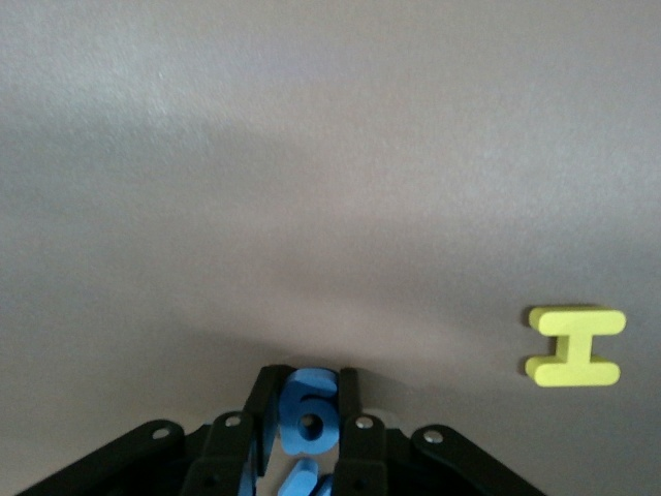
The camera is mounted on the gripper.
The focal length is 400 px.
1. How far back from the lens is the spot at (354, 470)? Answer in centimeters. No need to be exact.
9
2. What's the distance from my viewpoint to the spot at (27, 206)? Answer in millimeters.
148
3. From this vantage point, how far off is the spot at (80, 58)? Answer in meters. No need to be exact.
0.14
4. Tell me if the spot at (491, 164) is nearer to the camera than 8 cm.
no
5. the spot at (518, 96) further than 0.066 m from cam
yes
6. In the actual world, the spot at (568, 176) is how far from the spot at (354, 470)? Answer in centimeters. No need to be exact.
12
